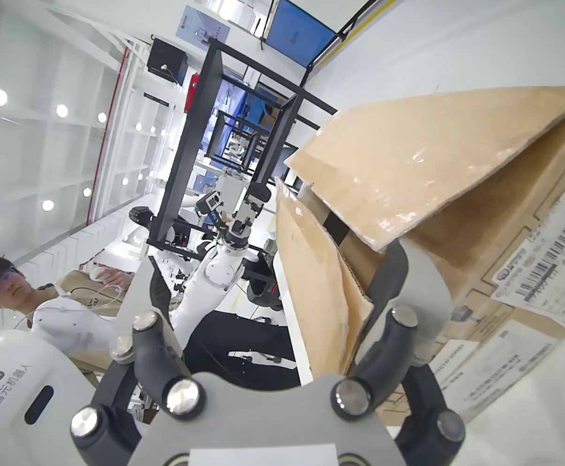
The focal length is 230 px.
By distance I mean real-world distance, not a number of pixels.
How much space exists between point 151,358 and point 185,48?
134.73 inches

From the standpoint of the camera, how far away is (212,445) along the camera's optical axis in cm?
5.5

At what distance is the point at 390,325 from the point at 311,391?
0.032 meters

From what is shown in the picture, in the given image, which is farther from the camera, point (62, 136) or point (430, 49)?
point (62, 136)

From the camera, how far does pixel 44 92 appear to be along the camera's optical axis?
3086 millimetres

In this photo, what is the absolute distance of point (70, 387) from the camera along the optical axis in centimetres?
40.7

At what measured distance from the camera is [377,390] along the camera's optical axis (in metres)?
0.062

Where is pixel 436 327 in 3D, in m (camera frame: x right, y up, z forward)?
(0.054, -0.033, 0.078)

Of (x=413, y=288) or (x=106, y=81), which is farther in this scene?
(x=106, y=81)

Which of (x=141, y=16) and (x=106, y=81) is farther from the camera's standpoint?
(x=106, y=81)

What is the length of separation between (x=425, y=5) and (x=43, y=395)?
2.878 m

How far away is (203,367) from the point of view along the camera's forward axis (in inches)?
34.05

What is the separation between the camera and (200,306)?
63.1 cm

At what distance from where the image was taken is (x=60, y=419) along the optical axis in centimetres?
36.0

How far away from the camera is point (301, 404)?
6.1 centimetres

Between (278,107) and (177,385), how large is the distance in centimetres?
118.0

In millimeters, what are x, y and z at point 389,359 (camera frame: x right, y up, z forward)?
(31, -38, 66)

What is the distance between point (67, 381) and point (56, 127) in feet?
16.612

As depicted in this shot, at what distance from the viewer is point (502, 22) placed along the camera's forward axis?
938 mm

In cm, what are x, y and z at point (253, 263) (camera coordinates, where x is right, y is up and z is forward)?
(-17.4, -18.9, 137.3)

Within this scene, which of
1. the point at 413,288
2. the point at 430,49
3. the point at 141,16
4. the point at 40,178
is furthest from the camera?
the point at 40,178

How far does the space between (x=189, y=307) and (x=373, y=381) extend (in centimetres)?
65.4

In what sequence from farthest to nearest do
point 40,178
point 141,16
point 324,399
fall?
1. point 40,178
2. point 141,16
3. point 324,399
